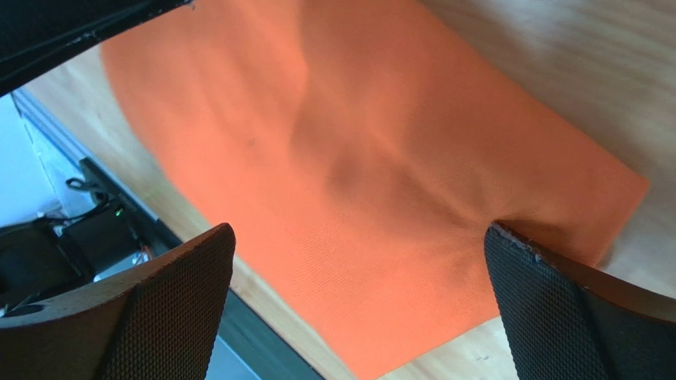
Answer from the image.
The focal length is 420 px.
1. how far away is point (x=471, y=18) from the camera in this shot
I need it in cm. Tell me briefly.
Seen from the camera, point (x=471, y=18) lies at a depth of 13.2 centimeters.
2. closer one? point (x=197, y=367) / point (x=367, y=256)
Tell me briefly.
Comparing point (x=197, y=367) and point (x=367, y=256), the smaller distance from the camera belongs to point (x=197, y=367).
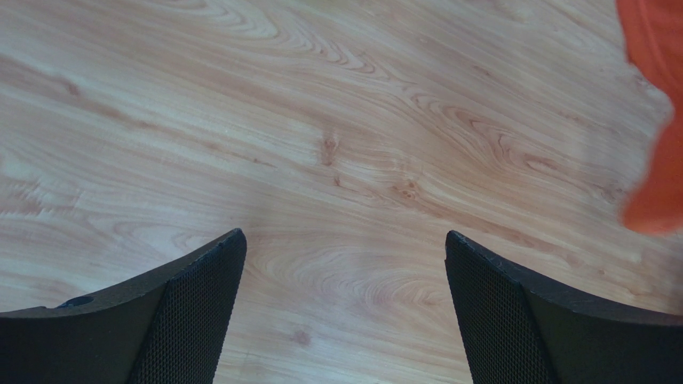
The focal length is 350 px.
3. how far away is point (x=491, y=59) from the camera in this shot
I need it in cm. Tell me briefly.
Seen from the camera, point (x=491, y=59) lies at a depth of 41.0 centimeters.
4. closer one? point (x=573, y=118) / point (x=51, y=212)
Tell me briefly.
Comparing point (x=573, y=118) and point (x=51, y=212), the smaller distance from the camera belongs to point (x=51, y=212).
